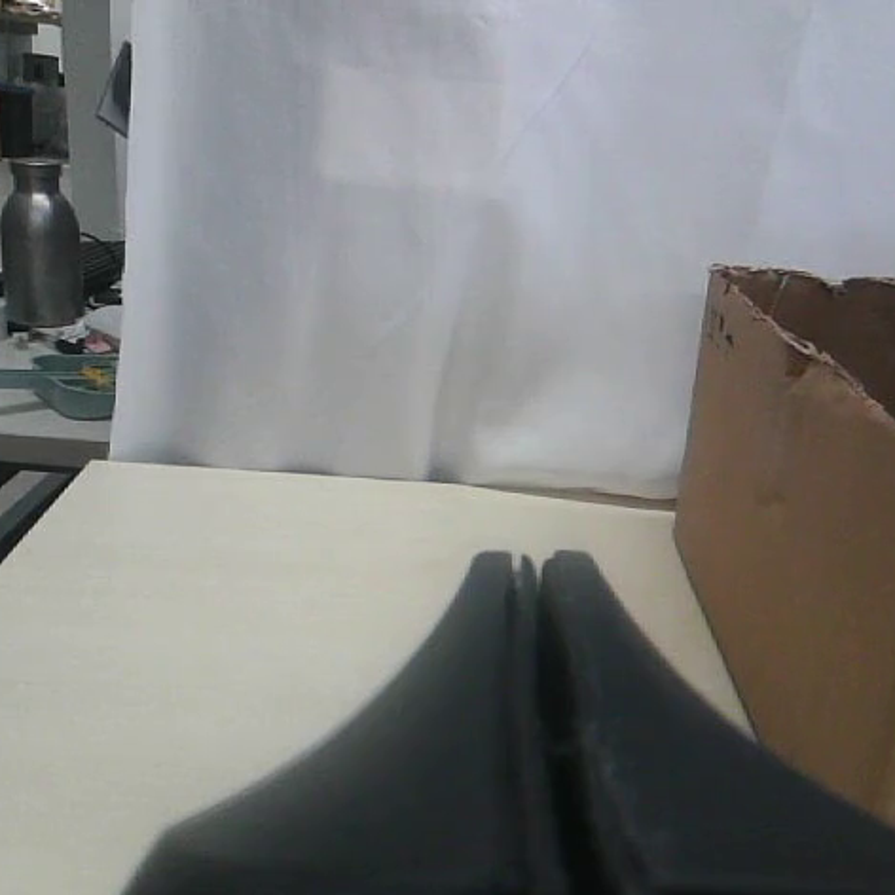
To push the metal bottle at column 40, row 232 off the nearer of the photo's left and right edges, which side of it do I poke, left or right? right
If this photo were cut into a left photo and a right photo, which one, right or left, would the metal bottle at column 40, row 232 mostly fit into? left
